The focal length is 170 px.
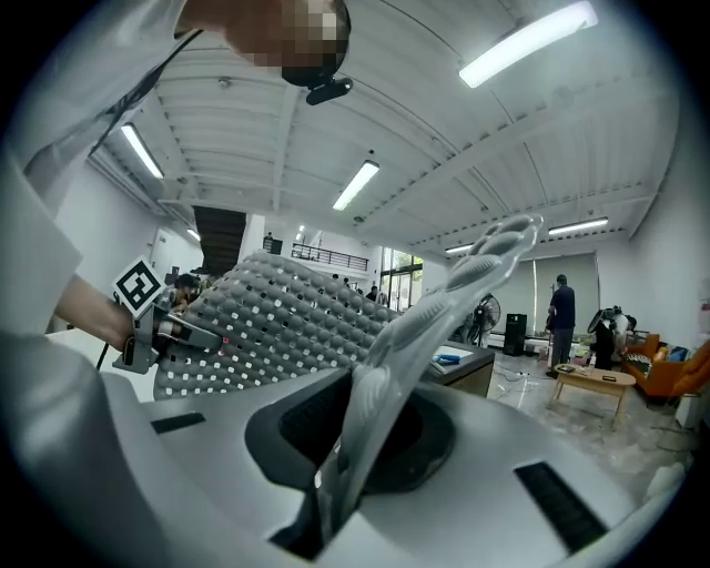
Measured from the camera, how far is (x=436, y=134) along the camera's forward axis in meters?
1.416

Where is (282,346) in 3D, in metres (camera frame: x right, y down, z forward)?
(-0.128, 0.109, 0.267)

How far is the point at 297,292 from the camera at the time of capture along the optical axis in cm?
29.6

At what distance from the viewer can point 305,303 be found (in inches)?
11.56

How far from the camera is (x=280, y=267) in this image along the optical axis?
0.301 meters

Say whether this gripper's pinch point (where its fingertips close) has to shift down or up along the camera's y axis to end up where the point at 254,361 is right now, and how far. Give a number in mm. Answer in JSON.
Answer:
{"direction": "down", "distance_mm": 81}

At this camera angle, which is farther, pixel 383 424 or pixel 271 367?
pixel 271 367

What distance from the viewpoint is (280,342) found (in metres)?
0.268

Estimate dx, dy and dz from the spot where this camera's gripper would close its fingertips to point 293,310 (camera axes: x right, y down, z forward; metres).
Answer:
(-0.105, -0.006, 0.181)

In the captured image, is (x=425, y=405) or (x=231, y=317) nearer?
(x=425, y=405)

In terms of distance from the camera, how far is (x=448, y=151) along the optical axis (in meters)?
1.583

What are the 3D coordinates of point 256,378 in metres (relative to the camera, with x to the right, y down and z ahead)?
(-0.173, 0.166, 0.245)

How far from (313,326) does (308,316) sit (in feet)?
0.064

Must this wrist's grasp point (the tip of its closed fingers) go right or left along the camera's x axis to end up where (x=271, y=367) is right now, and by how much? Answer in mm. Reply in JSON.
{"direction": "left", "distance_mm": 140}

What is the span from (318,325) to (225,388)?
0.667 feet

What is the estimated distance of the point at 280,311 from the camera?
28.1 centimetres

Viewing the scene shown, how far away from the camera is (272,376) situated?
0.252 meters

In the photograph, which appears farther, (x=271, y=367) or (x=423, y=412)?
(x=271, y=367)

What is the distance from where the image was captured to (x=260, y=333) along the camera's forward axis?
0.261m

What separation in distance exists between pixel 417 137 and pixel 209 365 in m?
2.431

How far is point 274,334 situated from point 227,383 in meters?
0.124

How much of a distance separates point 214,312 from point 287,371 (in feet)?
0.541

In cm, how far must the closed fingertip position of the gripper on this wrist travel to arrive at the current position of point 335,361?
19.9

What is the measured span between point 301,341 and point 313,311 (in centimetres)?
5.7

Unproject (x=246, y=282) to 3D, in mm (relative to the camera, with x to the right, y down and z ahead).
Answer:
(-201, -3, 278)
